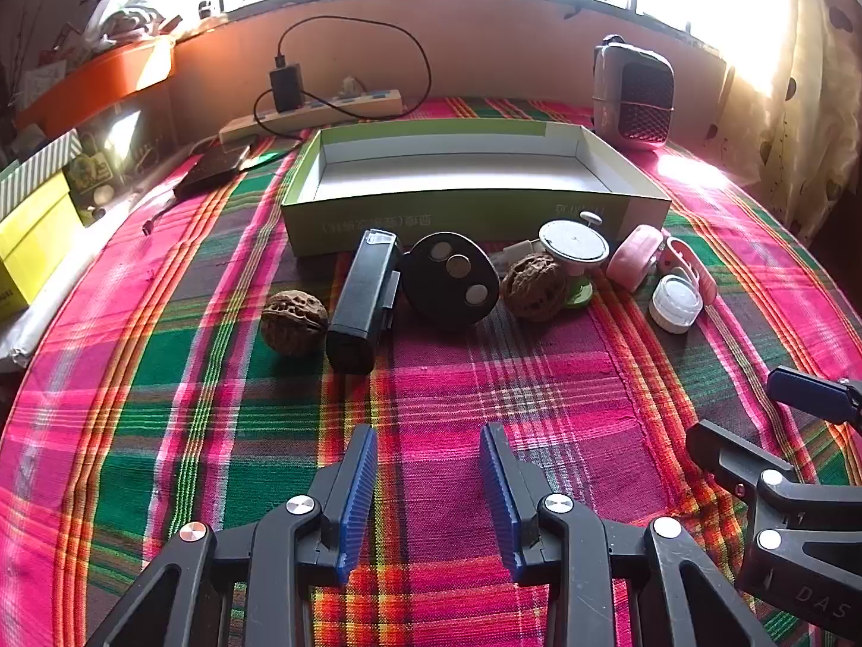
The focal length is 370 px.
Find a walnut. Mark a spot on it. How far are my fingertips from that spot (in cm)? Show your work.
Where the fingertips would meet: at (427, 437), depth ~ 13.1 cm
Walnut: at (294, 322), depth ~ 14.1 cm
Ahead = object depth - fingertip depth = 14.1 - 13.1 = 1.0 cm
Right of the fingertips ~ -5.3 cm
Down from the fingertips ~ -4.2 cm
Distance = sqrt(ahead**2 + right**2 + down**2) = sqrt(1.0**2 + (-5.3)**2 + (-4.2)**2) = 6.8 cm
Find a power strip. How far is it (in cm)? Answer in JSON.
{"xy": [383, 102], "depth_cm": 39.8}
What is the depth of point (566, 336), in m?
0.159
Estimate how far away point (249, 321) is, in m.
0.170
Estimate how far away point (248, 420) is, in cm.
13.4
